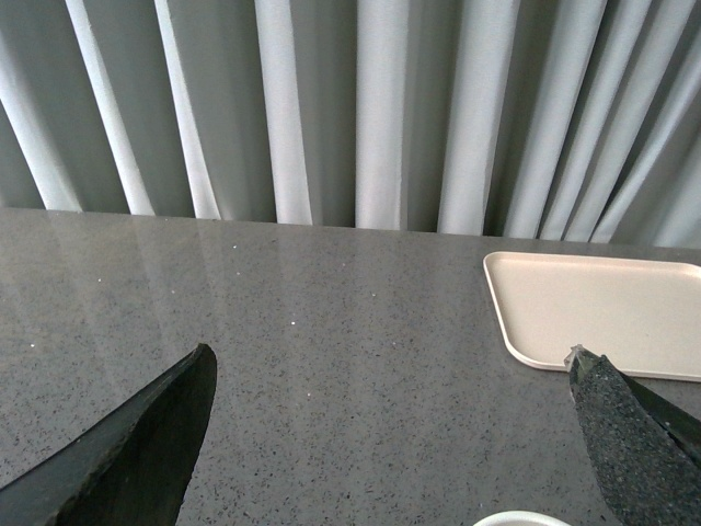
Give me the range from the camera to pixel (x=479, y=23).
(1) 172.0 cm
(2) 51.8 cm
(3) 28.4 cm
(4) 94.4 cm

2

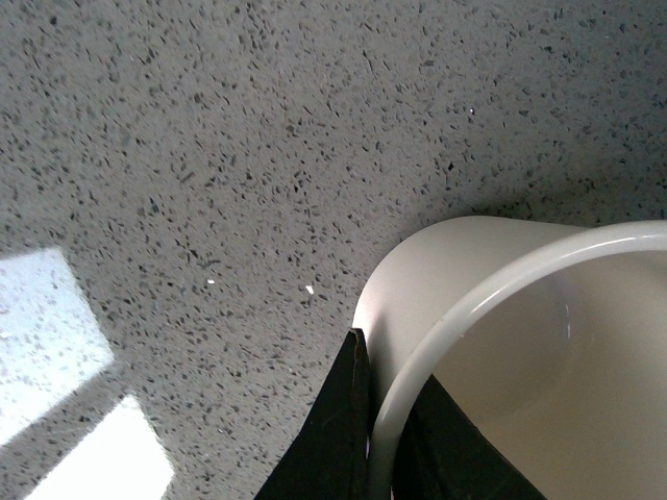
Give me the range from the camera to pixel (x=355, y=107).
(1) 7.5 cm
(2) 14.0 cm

2

